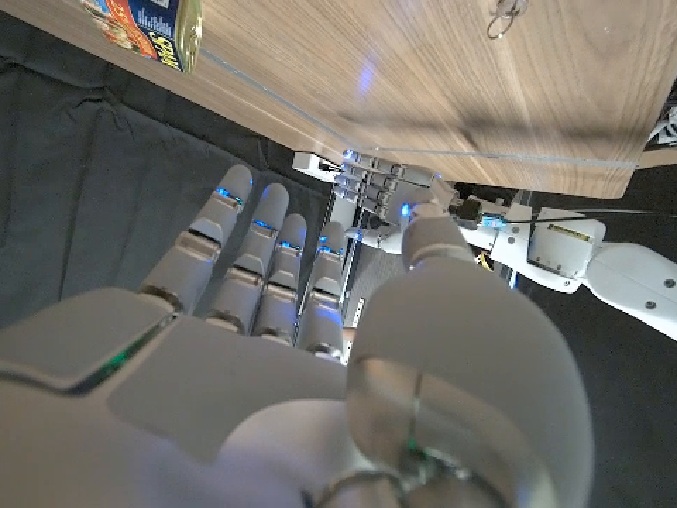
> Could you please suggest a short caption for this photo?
Robot hands beside a wooden table
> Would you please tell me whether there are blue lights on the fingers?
Yes, there are.
> So how far away from us is the spam can near <155, 21> in this picture? Reply in plain English.
Measured from the camera, the spam can near <155, 21> is 267 millimeters away.
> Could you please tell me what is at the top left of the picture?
It is a can of Spam.
